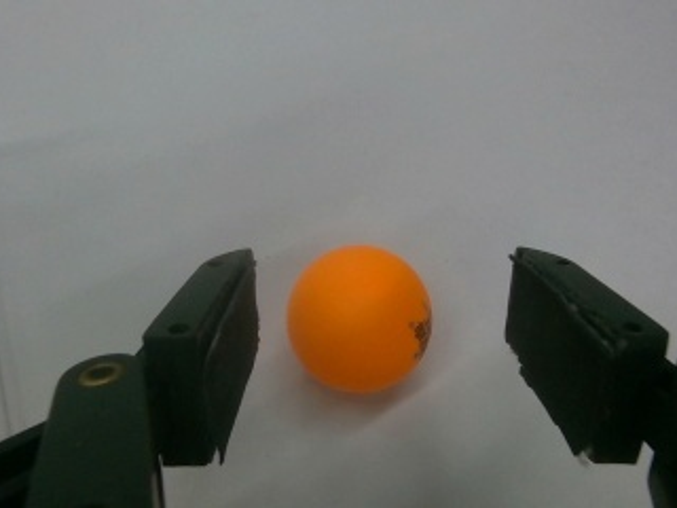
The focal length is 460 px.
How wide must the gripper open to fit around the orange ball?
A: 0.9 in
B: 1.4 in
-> B
